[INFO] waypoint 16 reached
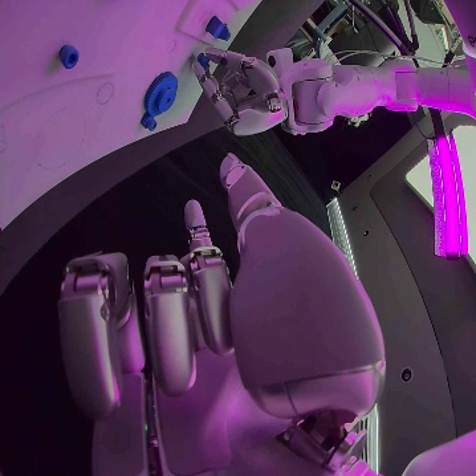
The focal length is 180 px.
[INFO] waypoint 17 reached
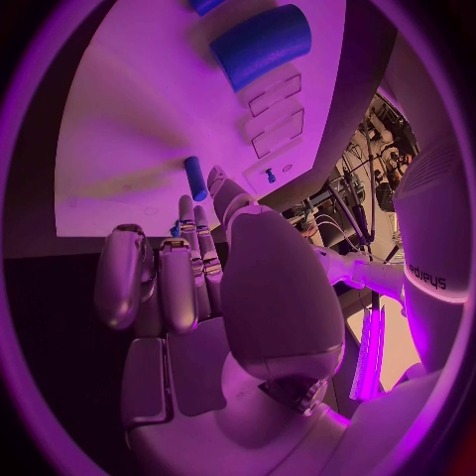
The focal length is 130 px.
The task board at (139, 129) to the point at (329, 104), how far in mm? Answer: around 233 millimeters
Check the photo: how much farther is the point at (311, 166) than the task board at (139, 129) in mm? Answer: around 224 millimeters
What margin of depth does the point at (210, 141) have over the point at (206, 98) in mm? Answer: around 43 millimeters
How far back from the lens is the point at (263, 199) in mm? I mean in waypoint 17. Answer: around 389 millimeters
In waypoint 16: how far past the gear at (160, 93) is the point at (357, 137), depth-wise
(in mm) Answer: around 1903 millimeters
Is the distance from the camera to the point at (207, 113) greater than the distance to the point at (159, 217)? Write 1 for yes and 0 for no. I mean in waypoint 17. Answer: 0
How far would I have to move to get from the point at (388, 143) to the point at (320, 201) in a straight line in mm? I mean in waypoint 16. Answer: around 1429 millimeters
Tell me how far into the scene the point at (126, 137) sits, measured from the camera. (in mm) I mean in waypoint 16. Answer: around 241 millimeters
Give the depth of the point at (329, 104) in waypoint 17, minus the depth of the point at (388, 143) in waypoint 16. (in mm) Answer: -1945 millimeters
